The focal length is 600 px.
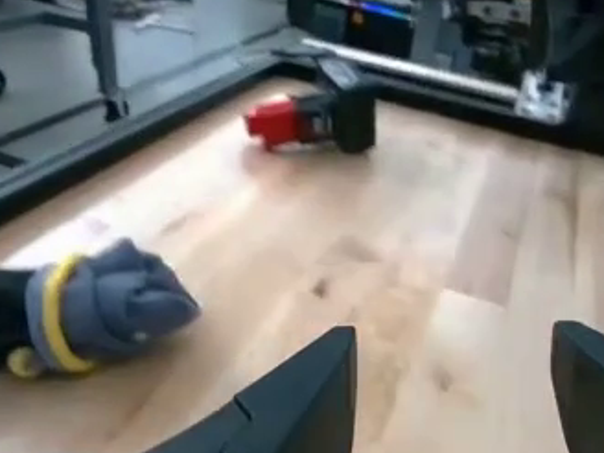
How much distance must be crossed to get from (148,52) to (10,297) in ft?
9.545

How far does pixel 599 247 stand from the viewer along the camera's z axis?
17.30 inches

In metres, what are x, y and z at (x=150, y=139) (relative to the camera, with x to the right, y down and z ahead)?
(-0.127, -0.075, 0.543)

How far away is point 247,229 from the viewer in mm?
429

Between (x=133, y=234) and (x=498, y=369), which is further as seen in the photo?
(x=133, y=234)

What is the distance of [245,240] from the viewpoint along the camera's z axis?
0.417m

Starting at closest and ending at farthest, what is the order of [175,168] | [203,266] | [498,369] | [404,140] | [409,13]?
[498,369]
[203,266]
[175,168]
[404,140]
[409,13]

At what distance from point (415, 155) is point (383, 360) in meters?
0.284

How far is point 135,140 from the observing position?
52.9 cm

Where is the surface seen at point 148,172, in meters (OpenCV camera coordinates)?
(-0.117, -0.042, 0.491)

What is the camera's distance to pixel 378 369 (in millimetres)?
317

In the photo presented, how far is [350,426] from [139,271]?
24.0 centimetres

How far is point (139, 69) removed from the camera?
2.815 metres

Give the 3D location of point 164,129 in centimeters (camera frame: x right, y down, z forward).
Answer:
(-11.9, -8.6, 56.0)

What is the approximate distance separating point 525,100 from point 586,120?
0.074m

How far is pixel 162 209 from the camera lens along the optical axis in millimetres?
446

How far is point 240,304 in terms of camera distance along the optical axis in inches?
14.12

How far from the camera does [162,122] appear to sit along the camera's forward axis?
22.06 inches

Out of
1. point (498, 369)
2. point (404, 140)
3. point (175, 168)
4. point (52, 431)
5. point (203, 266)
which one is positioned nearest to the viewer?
point (52, 431)

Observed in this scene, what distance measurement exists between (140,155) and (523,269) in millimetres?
318

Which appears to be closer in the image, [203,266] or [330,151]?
[203,266]

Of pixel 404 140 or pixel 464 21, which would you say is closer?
pixel 464 21

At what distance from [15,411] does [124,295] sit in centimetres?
6.9
